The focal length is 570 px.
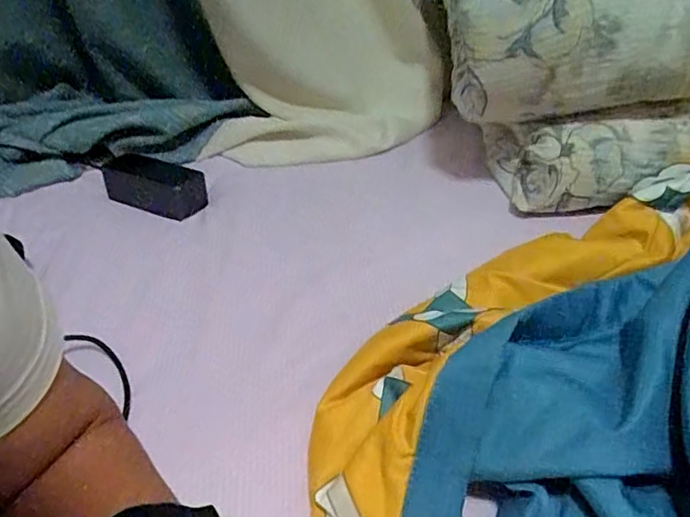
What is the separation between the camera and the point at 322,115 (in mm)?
776

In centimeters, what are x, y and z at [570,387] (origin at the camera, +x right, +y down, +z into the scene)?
(14.7, 8.4, 36.8)

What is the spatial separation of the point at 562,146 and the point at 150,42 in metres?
0.588

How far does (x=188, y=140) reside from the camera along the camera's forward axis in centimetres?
77.3

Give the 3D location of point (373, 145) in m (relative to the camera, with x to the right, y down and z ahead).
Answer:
(0.039, -0.152, 0.761)

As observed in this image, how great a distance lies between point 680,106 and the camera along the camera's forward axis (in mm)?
583

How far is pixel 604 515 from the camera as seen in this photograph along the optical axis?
1.069ft

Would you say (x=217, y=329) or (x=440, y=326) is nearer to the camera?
(x=440, y=326)

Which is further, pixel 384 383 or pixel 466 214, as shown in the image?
pixel 466 214

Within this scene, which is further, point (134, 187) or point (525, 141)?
point (134, 187)

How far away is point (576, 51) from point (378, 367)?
34.6 cm

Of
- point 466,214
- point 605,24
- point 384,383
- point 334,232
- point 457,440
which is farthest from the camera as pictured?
point 334,232

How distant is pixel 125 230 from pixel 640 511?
2.109 feet

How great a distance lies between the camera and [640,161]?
1.907ft

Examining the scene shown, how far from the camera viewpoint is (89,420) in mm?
317

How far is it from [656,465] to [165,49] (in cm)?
77.6

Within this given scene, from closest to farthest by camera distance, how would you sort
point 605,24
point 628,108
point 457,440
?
point 457,440 < point 605,24 < point 628,108

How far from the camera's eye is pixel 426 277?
662 mm

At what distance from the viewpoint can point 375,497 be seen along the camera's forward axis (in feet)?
1.260

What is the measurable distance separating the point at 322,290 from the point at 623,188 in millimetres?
356

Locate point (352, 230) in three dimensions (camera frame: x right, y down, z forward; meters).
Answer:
(0.009, -0.035, 0.712)

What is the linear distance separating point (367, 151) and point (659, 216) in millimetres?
365

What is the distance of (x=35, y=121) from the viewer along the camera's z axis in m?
0.759
